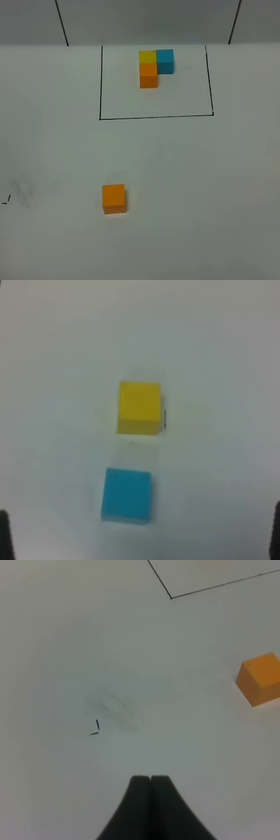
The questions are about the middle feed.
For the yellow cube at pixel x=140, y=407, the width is 4.0 centimeters.
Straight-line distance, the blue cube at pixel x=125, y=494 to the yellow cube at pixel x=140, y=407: 8.0 centimeters.
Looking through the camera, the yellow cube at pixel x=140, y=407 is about 33.5 centimeters away.
